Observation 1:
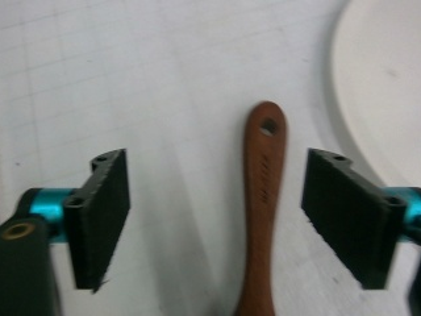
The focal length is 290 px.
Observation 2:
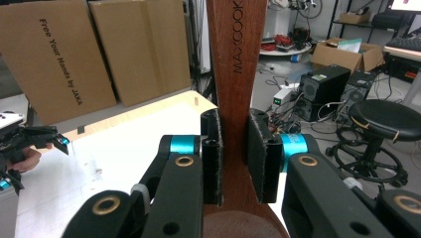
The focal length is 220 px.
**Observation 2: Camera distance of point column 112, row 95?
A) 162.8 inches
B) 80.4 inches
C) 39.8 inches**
B) 80.4 inches

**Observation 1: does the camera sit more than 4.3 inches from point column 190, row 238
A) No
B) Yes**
B) Yes

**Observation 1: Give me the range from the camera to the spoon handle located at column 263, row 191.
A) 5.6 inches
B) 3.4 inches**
A) 5.6 inches

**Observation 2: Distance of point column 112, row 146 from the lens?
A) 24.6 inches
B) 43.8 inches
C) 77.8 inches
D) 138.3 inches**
A) 24.6 inches

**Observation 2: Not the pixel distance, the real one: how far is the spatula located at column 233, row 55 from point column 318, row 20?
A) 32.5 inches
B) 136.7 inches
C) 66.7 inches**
B) 136.7 inches

